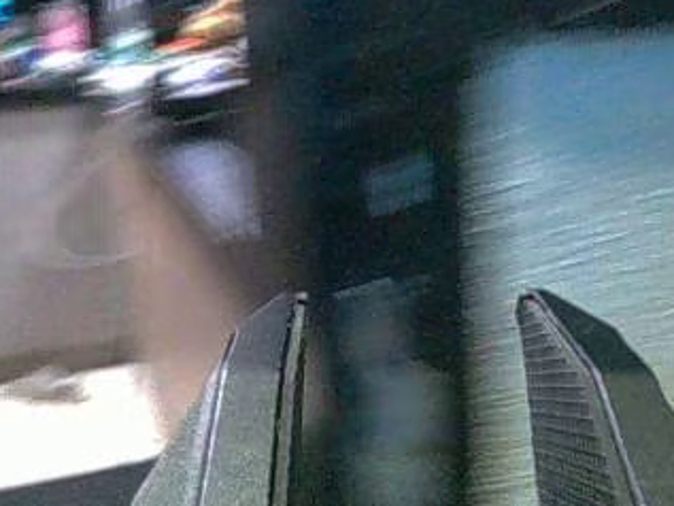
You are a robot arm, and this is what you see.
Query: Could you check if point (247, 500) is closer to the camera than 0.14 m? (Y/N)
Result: Y
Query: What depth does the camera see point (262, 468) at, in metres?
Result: 0.078 m
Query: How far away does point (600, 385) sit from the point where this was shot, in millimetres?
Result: 86 mm
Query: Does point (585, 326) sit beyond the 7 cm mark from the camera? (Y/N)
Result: Y
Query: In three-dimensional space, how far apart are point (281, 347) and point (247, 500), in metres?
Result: 0.022 m
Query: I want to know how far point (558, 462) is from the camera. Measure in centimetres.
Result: 9.5 cm
